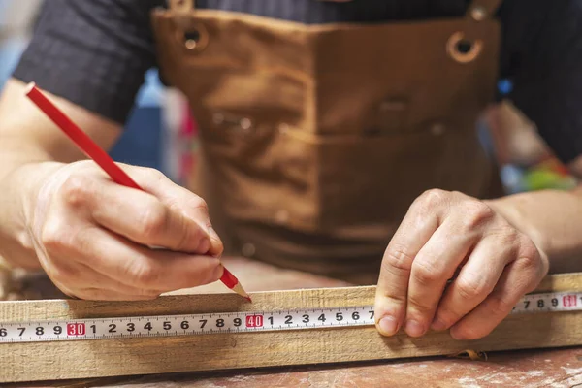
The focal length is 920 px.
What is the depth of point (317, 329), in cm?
55.8
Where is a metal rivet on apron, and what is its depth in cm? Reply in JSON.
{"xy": [463, 48], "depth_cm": 77.8}
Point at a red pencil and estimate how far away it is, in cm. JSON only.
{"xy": [103, 160], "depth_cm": 49.2}
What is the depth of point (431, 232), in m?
0.543
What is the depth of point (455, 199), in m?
0.556
